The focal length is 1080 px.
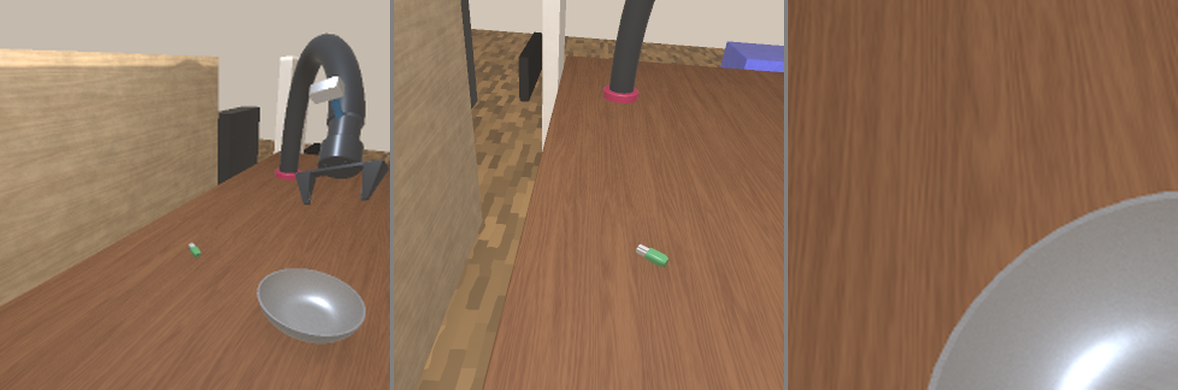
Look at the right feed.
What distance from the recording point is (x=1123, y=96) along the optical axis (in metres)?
0.462

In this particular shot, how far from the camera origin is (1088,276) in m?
0.374

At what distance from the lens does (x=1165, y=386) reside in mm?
356

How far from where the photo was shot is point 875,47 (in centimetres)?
55.9
